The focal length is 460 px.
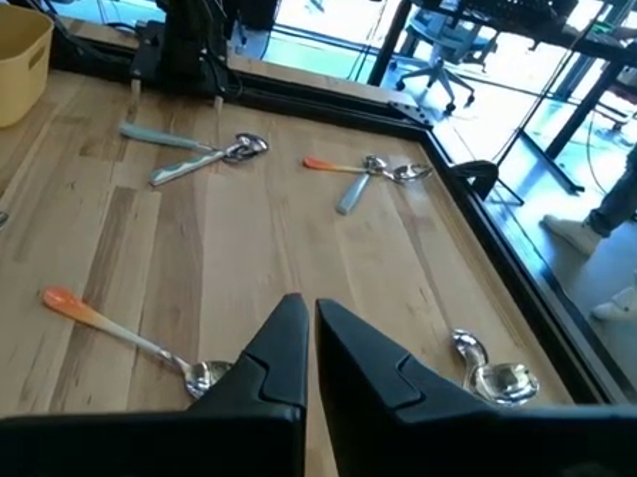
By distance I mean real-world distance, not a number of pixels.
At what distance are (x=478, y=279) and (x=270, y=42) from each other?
3.17 metres

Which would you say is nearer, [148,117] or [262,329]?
[262,329]

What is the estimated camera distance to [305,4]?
3.42 metres

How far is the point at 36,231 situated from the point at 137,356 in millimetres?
145

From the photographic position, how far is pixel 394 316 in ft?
1.38

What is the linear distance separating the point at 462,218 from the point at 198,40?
0.40 metres

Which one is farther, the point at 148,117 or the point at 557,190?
the point at 557,190

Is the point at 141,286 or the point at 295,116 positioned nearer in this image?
the point at 141,286

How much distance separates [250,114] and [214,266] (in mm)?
295

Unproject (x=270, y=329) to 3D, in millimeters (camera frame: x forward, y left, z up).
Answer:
(82, 9, -16)

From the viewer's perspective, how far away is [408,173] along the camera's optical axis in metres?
0.61

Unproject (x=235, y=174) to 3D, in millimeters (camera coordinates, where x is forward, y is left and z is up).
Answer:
(505, 92, 71)

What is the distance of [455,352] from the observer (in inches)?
16.25

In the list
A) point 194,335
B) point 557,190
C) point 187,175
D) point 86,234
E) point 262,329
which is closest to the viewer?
point 262,329

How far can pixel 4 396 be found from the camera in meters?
0.26

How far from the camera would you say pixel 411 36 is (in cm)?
343.9

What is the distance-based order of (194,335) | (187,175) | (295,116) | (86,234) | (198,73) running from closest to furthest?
(194,335)
(86,234)
(187,175)
(198,73)
(295,116)

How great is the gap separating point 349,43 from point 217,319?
11.562 feet

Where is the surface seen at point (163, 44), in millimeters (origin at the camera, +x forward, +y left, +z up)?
(575, 200, 250)

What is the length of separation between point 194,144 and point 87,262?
210 mm

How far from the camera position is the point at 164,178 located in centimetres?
45.3

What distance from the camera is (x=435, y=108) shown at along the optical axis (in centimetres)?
336.5

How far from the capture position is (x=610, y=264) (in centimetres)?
247.4
